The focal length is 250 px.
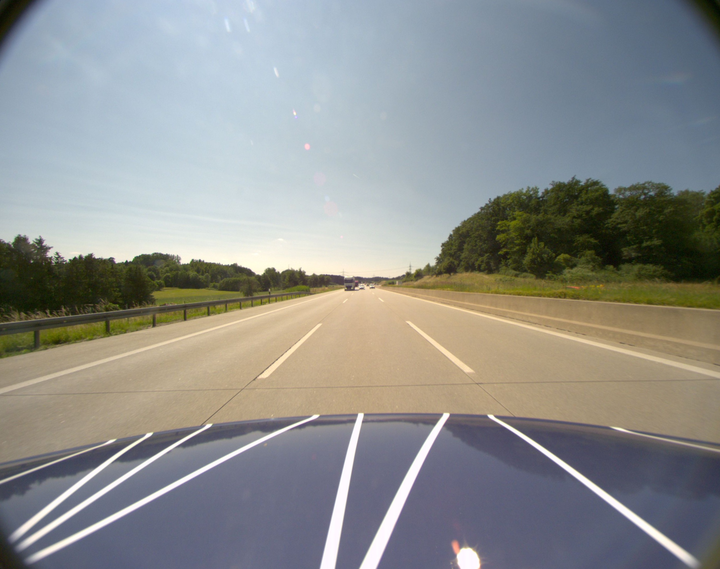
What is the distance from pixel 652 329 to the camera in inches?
209

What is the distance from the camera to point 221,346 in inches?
288

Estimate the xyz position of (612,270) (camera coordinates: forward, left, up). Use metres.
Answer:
(57.47, -57.11, 3.83)

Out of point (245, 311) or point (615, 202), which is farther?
point (615, 202)

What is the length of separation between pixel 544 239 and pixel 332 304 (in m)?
77.2

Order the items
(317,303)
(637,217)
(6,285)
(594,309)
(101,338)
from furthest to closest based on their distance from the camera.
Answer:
(637,217) > (6,285) > (317,303) > (101,338) > (594,309)

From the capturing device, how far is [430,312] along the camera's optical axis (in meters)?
13.3

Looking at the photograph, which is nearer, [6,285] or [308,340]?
[308,340]

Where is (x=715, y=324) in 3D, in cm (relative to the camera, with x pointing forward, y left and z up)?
(436, -610, -65)

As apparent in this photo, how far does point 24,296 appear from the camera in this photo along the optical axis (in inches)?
2052

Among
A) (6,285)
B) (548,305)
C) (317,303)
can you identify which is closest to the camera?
(548,305)

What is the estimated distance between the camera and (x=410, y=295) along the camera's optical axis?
31.3m

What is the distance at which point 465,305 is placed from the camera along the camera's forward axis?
587 inches

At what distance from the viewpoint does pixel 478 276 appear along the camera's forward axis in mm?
78478

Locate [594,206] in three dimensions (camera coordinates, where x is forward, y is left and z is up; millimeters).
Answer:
(64900, -59892, 20655)

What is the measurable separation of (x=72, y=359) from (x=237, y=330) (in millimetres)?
4180

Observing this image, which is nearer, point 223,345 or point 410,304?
point 223,345

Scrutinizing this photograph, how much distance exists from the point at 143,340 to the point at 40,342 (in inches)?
98.8

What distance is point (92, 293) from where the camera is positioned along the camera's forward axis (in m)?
67.3

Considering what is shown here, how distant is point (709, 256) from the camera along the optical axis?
5652 centimetres

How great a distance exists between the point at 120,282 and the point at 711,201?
563ft

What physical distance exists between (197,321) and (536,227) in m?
88.7

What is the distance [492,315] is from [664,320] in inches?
259
